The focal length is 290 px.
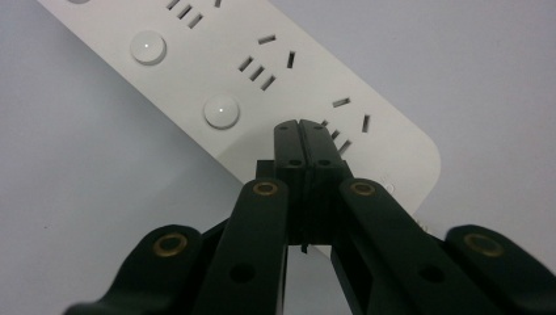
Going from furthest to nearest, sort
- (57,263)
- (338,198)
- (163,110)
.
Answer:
(57,263) > (163,110) > (338,198)

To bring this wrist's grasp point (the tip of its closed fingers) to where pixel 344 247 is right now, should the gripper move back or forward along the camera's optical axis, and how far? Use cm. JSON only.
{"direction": "back", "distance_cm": 3.1}

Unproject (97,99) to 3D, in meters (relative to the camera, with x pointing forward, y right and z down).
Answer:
(0.151, -0.097, -0.031)

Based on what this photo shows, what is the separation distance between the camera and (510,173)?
15.2 cm

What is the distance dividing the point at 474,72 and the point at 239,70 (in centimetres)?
13.1

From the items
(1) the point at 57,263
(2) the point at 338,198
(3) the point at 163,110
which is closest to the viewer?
(2) the point at 338,198

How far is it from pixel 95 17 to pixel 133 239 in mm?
105

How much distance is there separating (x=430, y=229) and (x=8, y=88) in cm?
23.6

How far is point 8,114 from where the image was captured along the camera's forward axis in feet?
0.490

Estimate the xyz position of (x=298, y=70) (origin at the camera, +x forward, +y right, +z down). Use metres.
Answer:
(0.125, 0.009, -0.038)

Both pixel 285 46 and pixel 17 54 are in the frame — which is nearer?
pixel 285 46

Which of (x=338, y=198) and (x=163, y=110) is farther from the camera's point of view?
(x=163, y=110)

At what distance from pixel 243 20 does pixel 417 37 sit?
0.100 metres

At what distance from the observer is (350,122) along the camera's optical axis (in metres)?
0.123

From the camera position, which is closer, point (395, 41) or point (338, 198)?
point (338, 198)

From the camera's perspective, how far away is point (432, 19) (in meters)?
0.161

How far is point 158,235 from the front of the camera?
0.064m

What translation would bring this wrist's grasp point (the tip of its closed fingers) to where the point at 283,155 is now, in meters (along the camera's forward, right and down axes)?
(-0.021, -0.003, 0.004)

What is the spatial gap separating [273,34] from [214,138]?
0.173 feet

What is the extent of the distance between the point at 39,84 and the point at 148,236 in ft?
0.473

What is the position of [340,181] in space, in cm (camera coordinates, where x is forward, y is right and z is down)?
(8.3, 1.8, 0.7)

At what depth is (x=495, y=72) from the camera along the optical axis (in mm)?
158

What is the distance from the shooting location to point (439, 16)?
0.529ft

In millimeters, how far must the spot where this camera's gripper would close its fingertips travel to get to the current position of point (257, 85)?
34

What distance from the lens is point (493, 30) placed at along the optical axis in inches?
6.34

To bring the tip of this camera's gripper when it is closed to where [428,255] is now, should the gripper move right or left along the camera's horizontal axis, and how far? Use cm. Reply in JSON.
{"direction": "right", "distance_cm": 2.5}

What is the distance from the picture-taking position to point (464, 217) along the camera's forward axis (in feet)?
0.490
